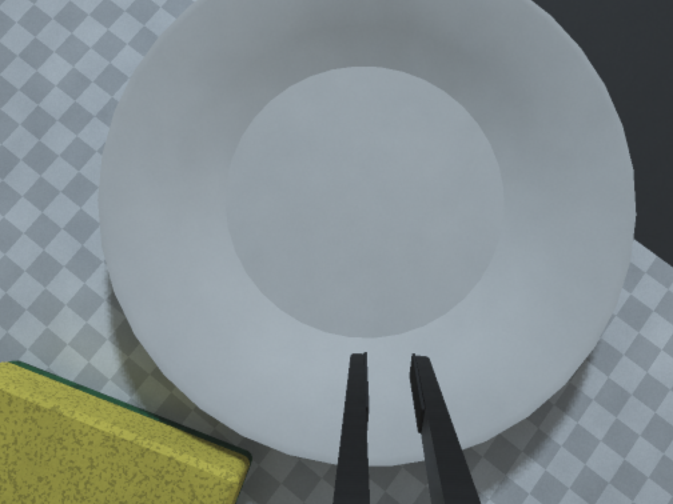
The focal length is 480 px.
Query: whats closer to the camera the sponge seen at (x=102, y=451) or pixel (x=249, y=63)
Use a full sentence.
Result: Of the two, the sponge seen at (x=102, y=451) and pixel (x=249, y=63), the one nearest the camera is the sponge seen at (x=102, y=451).
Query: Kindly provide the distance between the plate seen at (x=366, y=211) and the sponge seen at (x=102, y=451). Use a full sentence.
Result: As the crow flies, the plate seen at (x=366, y=211) to the sponge seen at (x=102, y=451) is 13.2 centimetres.
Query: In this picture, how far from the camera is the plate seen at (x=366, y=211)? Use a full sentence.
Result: The plate seen at (x=366, y=211) has a depth from the camera of 20.3 centimetres.
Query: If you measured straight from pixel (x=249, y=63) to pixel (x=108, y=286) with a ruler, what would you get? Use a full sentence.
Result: The real-world distance between pixel (x=249, y=63) and pixel (x=108, y=286) is approximately 11.2 centimetres.
